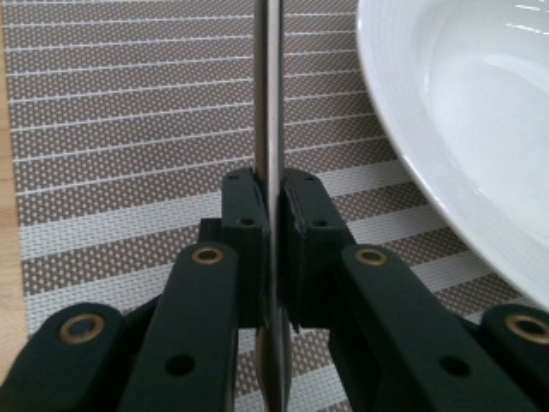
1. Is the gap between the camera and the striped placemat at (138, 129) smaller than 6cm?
No.
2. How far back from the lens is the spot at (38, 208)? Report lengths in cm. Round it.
Roughly 12cm from the viewpoint.
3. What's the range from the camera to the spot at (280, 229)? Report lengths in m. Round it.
Its depth is about 0.09m.
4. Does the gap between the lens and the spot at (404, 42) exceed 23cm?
No.
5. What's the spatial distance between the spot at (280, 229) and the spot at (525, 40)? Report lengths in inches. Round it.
8in
